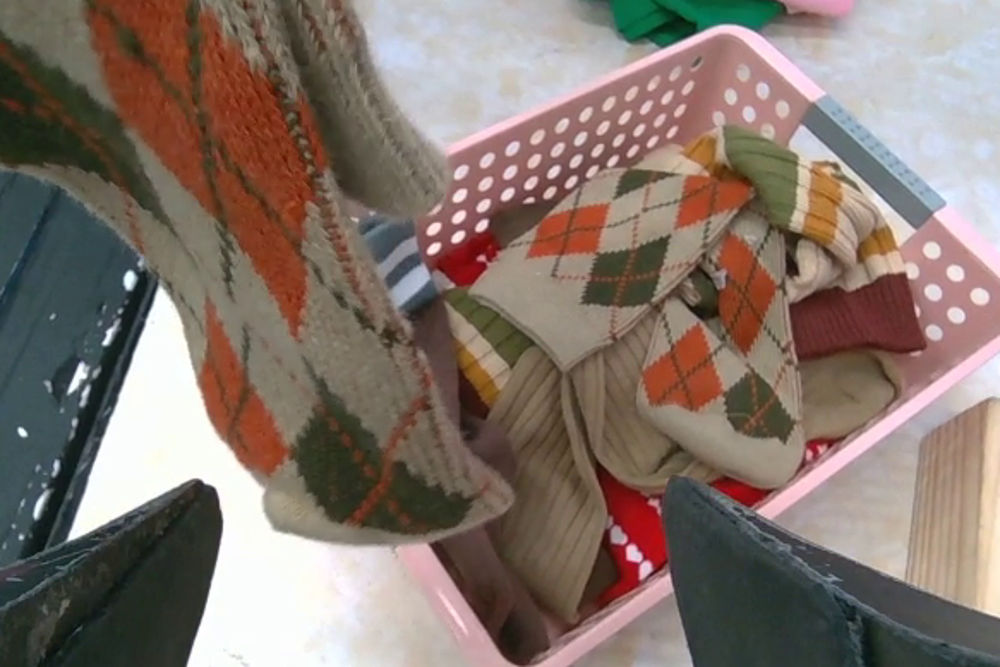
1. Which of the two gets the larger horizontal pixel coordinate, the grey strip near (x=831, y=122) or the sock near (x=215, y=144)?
the grey strip
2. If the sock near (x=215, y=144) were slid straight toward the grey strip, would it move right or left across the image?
right
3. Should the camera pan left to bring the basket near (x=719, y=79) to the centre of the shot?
no
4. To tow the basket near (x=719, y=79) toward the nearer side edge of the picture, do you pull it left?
no
